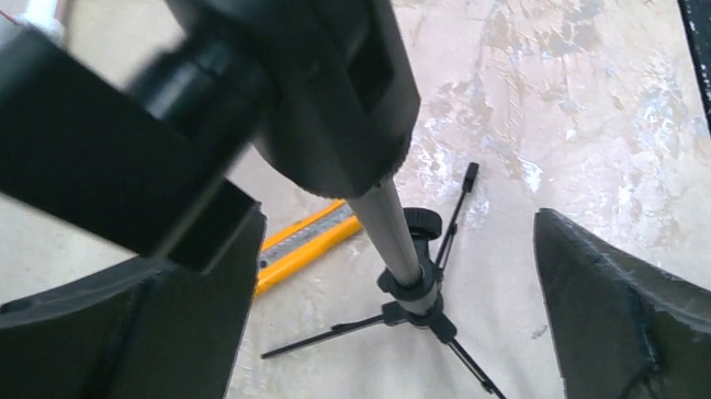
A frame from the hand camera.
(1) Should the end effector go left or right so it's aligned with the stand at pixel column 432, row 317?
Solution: Right
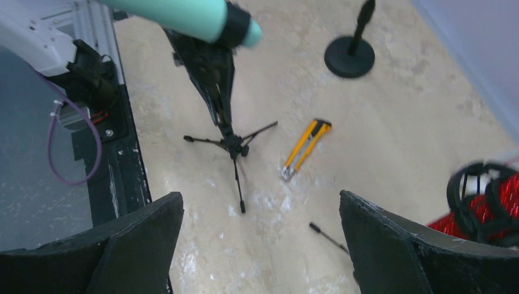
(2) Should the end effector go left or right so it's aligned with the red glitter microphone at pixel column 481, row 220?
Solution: Right
